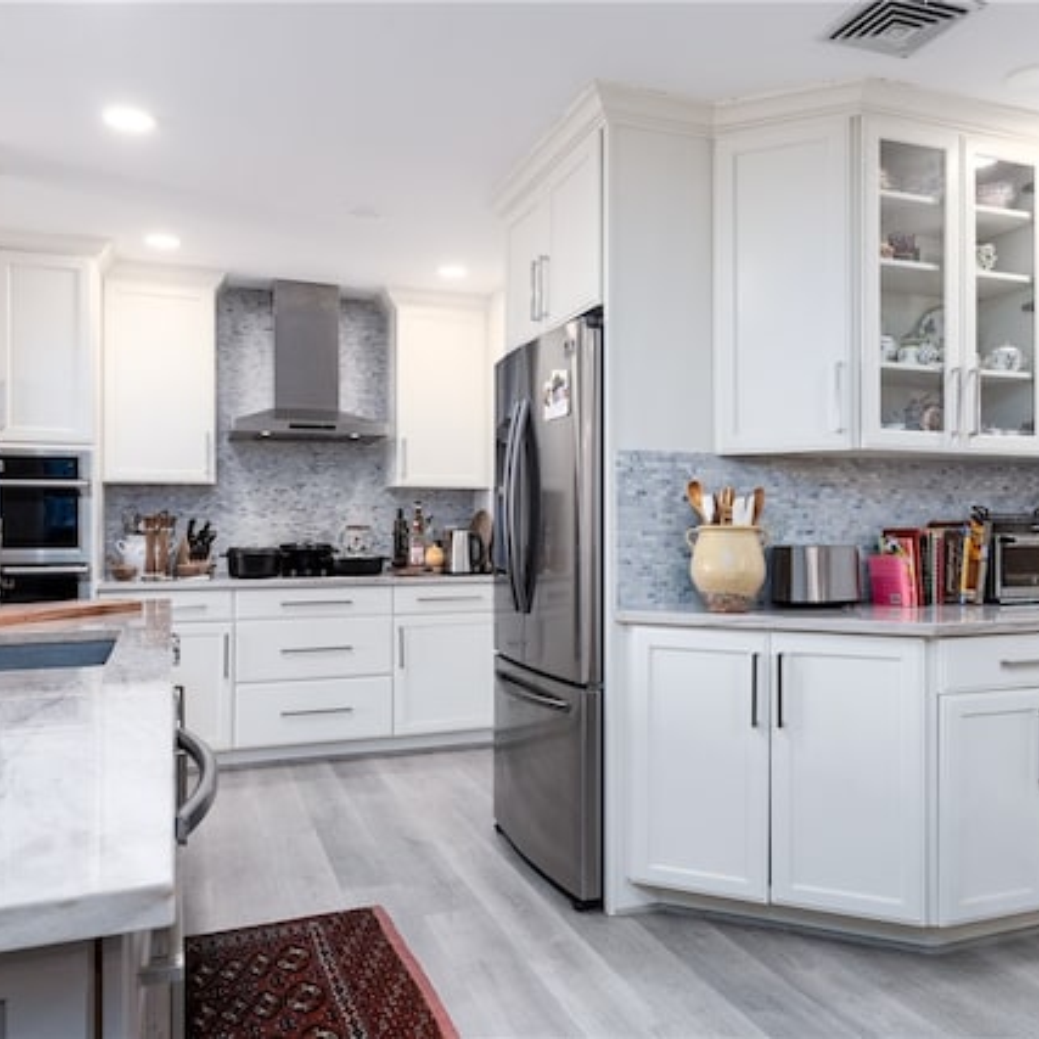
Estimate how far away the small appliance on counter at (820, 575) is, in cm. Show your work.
Edges: (767, 575), (861, 575)
Real size ≈ 29.4 cm
Size in the image = 861 - 767 = 94 px
Focal length ≈ 930 px
Distance from the camera = focal length × real size / size in the image = 930 × 29.4 / 94 = 290.9 cm
